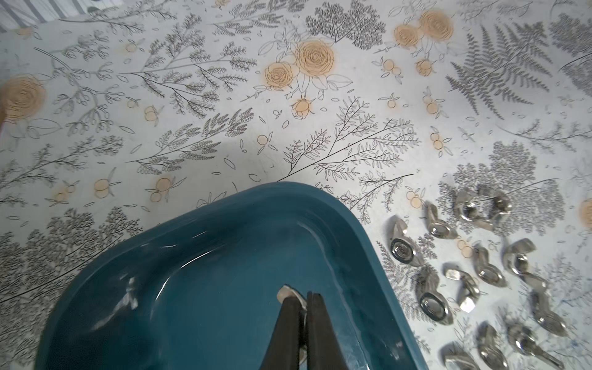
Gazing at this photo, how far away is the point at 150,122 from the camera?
179 millimetres

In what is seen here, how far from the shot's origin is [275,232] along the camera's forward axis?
0.548ft

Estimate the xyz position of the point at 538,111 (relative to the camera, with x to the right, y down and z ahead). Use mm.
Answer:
(255, -75, 221)

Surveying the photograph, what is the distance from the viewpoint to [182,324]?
0.491ft

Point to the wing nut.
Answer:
(285, 293)

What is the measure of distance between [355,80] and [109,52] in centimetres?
22.8

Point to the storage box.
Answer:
(289,191)

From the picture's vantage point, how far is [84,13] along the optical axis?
7.58 inches

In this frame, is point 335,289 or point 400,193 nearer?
point 335,289

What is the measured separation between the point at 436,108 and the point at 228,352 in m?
0.271

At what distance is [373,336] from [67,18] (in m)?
0.363

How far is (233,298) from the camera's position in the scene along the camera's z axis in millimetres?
156

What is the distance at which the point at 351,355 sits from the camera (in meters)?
0.158

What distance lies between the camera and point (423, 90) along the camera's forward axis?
212 mm

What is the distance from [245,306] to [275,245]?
46mm

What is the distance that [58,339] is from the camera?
9.9cm

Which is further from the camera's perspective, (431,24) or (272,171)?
(431,24)

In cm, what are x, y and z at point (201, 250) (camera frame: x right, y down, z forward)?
(-7.4, 4.5, 15.7)
